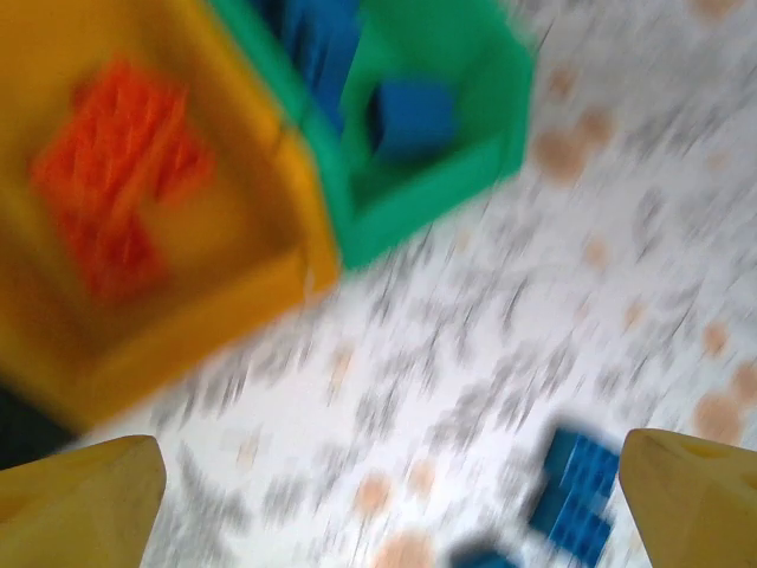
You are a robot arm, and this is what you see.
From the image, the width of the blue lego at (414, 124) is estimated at 4.8 centimeters.
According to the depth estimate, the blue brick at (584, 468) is 24.9 centimeters from the camera.
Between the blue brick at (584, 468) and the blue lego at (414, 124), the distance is 20.5 centimeters.
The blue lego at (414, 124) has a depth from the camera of 23.7 centimeters.
